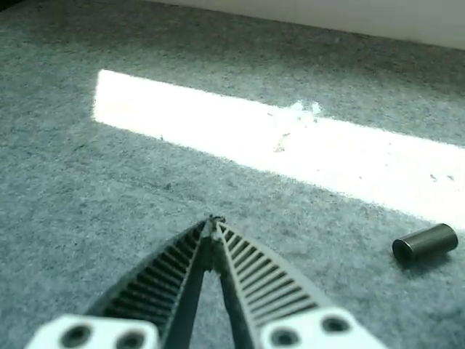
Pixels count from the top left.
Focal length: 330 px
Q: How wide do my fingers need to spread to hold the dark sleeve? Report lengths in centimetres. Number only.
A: 1.6
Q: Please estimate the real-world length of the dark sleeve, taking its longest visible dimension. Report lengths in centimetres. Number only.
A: 3.9
